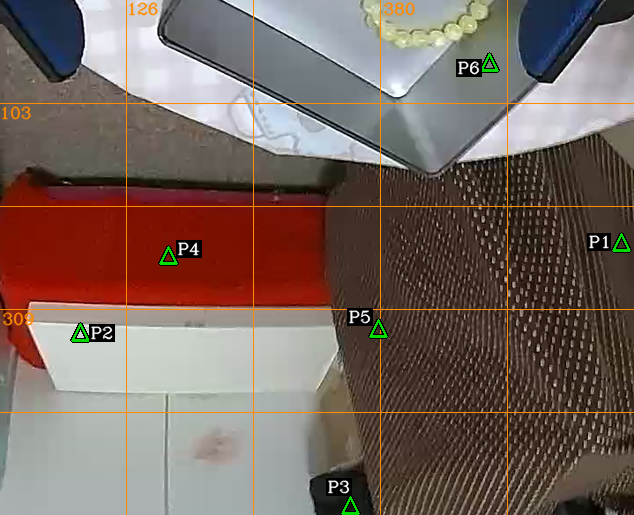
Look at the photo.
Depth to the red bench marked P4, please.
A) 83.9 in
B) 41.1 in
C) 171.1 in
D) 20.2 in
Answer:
B)
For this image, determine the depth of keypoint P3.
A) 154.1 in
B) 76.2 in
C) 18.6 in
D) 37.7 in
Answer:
D)
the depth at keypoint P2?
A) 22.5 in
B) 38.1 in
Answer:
B)
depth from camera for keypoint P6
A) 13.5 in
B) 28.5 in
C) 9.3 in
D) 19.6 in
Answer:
C)
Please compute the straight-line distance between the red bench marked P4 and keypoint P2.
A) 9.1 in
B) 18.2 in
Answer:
A)
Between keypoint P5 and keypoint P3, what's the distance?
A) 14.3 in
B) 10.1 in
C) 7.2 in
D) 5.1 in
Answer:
A)
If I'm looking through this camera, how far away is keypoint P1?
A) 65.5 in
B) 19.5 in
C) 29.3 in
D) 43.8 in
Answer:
C)
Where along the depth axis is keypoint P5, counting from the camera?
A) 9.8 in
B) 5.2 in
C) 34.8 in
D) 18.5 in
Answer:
C)
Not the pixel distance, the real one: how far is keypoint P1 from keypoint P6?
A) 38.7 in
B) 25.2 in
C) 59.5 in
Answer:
B)
